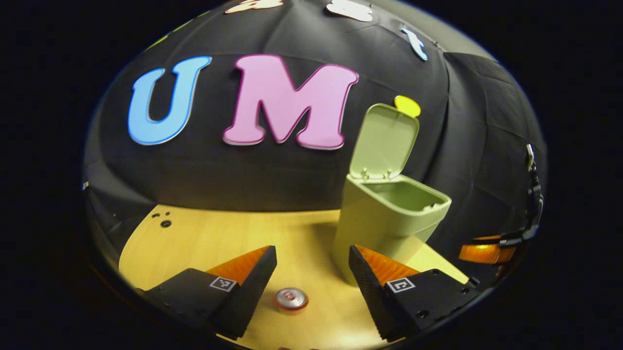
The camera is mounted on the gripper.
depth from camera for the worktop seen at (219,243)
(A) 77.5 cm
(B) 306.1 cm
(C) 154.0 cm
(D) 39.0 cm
D
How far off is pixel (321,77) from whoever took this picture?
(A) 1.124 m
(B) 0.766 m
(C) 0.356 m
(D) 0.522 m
C
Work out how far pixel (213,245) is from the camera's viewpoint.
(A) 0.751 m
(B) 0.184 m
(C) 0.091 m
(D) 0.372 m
D
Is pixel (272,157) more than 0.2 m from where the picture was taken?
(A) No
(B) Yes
B
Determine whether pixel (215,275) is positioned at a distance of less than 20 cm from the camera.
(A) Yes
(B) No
A
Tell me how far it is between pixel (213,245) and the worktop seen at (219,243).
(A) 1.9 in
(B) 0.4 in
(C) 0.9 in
C
